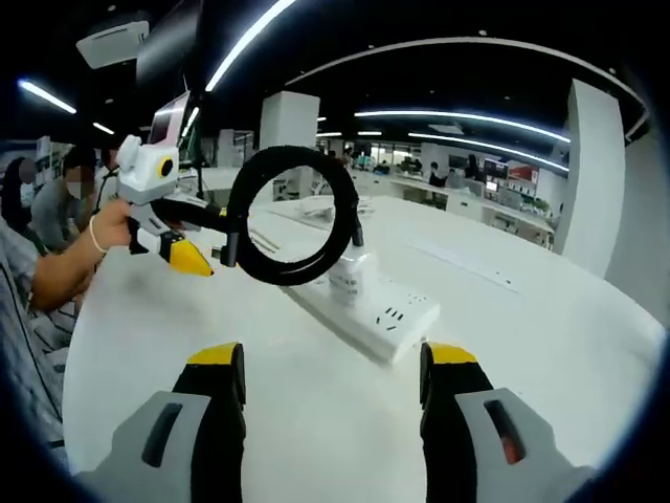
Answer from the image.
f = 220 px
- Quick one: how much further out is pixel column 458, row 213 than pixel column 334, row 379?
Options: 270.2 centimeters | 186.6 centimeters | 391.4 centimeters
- 186.6 centimeters
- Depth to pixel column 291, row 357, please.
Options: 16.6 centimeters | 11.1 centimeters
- 16.6 centimeters
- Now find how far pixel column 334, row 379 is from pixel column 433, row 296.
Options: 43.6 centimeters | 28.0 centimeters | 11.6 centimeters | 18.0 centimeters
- 18.0 centimeters
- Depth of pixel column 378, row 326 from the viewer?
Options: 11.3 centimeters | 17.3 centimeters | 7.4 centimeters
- 17.3 centimeters
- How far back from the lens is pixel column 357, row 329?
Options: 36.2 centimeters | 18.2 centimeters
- 18.2 centimeters
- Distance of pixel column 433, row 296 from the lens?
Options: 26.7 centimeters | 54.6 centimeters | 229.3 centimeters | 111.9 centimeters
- 26.7 centimeters
